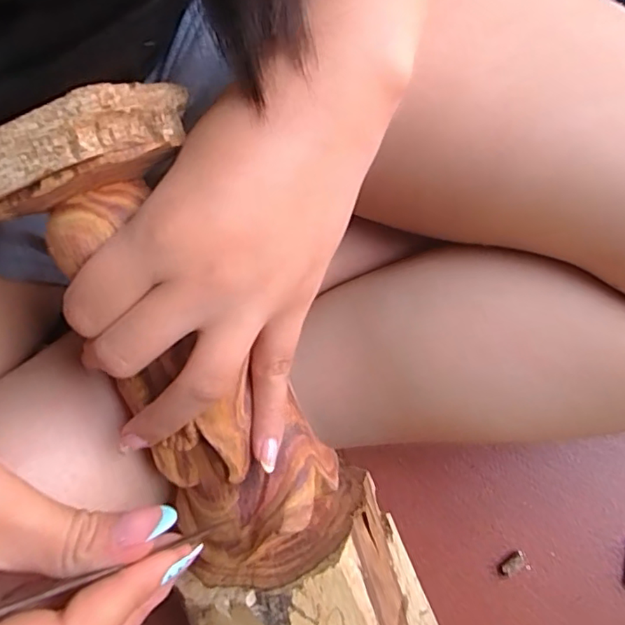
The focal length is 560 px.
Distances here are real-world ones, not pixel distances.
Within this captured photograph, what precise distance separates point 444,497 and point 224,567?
6.54 inches

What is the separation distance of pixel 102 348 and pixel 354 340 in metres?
0.127

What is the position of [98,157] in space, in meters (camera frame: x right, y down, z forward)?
(-0.068, -0.049, 0.178)

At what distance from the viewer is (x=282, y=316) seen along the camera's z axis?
0.214 meters

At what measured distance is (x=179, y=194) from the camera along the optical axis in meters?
0.184

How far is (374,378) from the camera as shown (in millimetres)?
277

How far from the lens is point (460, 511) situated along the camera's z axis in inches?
13.84

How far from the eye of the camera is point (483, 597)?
0.343m

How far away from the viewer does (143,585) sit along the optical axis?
171 millimetres

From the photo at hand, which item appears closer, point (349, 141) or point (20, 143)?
point (20, 143)

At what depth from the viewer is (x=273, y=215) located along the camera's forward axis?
19.3cm

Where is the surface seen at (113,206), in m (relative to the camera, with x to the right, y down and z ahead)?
(-0.070, -0.037, 0.197)

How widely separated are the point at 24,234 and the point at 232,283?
0.139 metres

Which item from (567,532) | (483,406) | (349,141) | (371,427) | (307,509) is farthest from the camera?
(567,532)

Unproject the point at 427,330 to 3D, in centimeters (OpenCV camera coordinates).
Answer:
(5.4, 0.9, 26.2)

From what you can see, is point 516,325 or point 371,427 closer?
point 516,325

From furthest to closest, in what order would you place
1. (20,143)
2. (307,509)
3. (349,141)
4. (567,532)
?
1. (567,532)
2. (307,509)
3. (349,141)
4. (20,143)

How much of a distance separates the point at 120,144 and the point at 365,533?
188mm

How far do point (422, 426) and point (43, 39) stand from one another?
240mm

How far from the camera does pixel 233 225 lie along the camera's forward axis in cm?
18.6

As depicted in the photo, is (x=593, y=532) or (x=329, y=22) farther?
(x=593, y=532)

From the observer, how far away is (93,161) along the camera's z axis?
17.8cm

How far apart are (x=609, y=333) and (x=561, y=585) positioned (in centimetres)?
19.2
